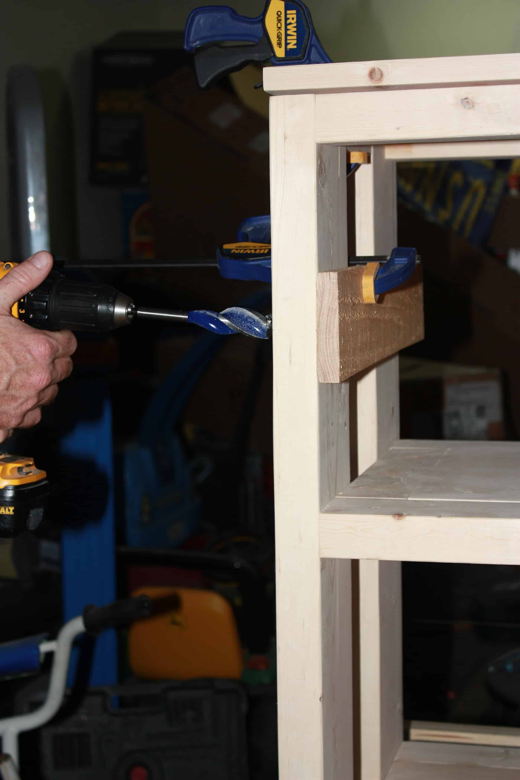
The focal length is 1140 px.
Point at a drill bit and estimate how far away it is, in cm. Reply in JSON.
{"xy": [217, 321], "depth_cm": 105.9}
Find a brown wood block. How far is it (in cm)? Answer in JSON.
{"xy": [363, 323], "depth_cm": 106.6}
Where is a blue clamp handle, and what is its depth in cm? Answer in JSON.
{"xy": [241, 256], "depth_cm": 108.2}
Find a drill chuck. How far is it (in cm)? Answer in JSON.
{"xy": [75, 306], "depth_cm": 117.5}
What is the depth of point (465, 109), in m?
0.95
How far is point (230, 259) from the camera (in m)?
1.08
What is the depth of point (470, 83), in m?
0.94
